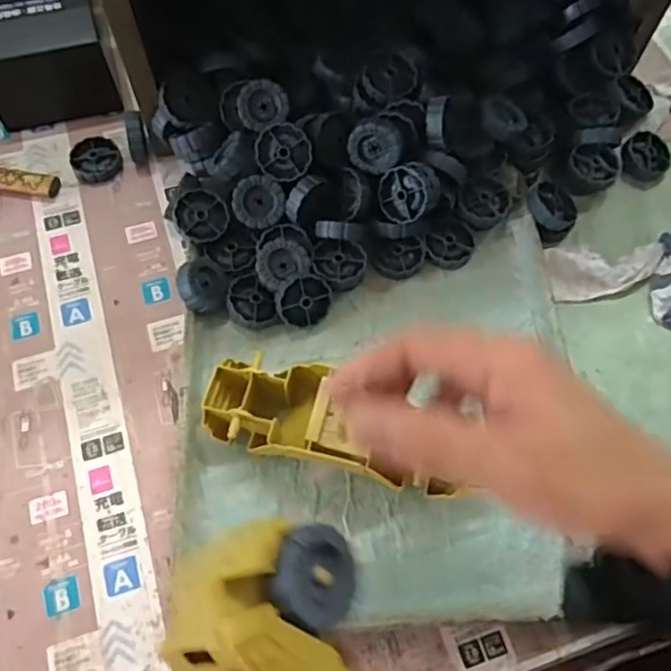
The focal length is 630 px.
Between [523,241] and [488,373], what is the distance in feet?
0.832

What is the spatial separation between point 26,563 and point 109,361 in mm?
138

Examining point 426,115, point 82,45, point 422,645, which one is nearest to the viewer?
point 422,645

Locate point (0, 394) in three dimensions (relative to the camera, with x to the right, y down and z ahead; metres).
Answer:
(-0.230, 0.041, 0.431)

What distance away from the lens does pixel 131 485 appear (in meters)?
0.408

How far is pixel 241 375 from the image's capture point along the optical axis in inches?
15.53

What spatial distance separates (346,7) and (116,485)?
0.422m

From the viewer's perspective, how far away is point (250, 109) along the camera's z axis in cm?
46.2

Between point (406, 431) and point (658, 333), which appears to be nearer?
point (406, 431)

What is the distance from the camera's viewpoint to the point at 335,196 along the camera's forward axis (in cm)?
46.5

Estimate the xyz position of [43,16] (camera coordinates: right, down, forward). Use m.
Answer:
(-0.223, -0.244, 0.481)

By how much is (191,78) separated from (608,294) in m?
0.348

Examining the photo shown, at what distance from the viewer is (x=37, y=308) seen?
0.462m

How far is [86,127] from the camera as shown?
53.4 centimetres

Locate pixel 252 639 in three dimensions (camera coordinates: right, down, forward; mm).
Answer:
(-28, 101, 209)

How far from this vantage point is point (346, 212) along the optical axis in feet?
1.535

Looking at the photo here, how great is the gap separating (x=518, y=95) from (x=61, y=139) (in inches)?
14.96

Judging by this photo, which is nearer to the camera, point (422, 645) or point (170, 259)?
point (422, 645)

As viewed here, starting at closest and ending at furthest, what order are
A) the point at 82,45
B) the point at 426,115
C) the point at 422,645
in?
the point at 422,645 → the point at 426,115 → the point at 82,45

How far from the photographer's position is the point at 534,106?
50.3 centimetres

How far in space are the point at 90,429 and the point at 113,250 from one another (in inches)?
5.60

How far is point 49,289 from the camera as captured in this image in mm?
468
